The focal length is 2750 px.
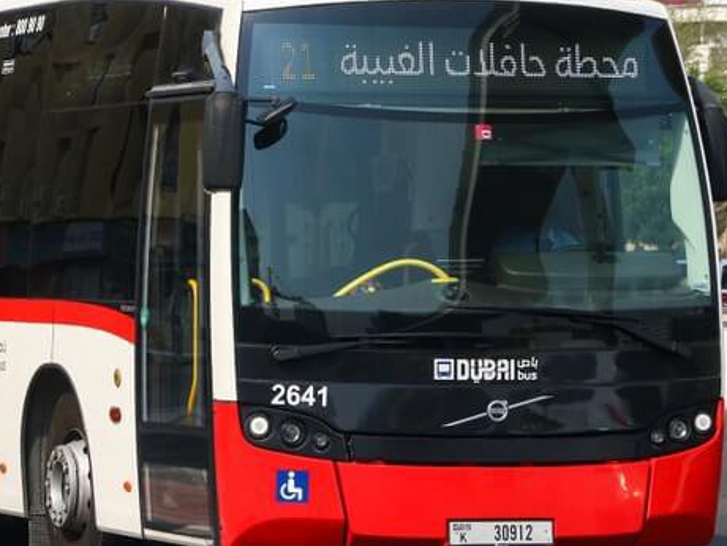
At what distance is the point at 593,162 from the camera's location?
42.9 feet

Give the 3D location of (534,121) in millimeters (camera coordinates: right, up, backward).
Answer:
(809, 717, -13051)

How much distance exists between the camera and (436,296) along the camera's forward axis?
12720mm

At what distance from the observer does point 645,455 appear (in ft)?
42.3

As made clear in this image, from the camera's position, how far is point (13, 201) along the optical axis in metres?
15.0

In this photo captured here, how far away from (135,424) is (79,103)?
1.99 meters

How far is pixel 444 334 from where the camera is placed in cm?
1265

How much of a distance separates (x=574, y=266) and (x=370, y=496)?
1.46 meters

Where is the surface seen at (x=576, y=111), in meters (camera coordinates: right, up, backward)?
(1.01, 0.77, -13.13)

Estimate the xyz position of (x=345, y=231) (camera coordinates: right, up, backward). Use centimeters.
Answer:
(-8, 19, -1271)

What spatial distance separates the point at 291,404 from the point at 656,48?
8.48 feet

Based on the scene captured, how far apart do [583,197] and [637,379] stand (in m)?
0.89

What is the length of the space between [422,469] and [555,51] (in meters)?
2.12

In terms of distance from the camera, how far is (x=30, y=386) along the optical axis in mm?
14646

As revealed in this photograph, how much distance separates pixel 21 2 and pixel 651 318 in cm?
440

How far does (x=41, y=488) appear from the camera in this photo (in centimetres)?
1458

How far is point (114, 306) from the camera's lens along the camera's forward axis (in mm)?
13664

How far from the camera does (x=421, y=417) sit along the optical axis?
12614 millimetres
